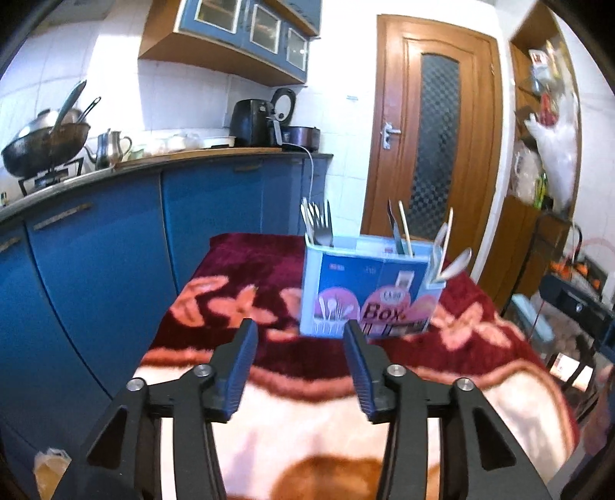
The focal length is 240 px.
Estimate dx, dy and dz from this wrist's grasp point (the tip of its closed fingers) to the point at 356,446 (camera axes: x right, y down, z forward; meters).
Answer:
(0.048, 0.128, 0.030)

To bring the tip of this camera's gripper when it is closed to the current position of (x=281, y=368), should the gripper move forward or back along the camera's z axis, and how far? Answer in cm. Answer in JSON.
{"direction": "forward", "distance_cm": 10.8}

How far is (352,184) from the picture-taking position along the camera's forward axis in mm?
1534

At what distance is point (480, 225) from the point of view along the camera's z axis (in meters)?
1.22

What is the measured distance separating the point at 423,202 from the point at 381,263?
54.33 inches

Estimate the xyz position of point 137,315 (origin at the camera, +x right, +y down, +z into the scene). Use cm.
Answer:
(-46.3, 14.7, 53.9)

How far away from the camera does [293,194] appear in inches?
47.49

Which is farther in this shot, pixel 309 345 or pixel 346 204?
pixel 346 204

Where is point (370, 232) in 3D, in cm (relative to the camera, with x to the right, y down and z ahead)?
(46.7, -20.9, 158.1)

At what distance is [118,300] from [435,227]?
1.67 m

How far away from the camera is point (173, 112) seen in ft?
2.88

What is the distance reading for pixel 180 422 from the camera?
49 mm

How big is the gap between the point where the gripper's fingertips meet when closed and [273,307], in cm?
21.7

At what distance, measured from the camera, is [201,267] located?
0.41 meters

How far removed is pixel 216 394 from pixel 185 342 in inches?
9.09

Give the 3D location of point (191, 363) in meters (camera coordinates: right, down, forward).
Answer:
(-0.125, 0.113, 0.231)

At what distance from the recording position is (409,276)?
0.812 ft

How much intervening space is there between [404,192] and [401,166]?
6.65 inches

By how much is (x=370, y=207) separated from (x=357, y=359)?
1.55m

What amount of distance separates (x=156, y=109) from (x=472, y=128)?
5.764 feet

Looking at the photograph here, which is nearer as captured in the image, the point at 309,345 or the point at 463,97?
the point at 309,345

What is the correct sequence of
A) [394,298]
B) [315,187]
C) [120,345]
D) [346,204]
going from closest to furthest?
[394,298]
[120,345]
[315,187]
[346,204]

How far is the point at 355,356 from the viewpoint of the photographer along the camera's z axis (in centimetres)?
9.1

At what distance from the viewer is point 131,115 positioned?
2.243 feet

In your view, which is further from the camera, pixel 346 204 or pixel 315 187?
pixel 346 204

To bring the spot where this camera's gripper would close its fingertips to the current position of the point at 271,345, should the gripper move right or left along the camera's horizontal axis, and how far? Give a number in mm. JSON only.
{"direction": "left", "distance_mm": 36}

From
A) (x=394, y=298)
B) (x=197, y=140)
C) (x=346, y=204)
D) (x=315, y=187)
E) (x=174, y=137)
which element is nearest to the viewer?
(x=394, y=298)
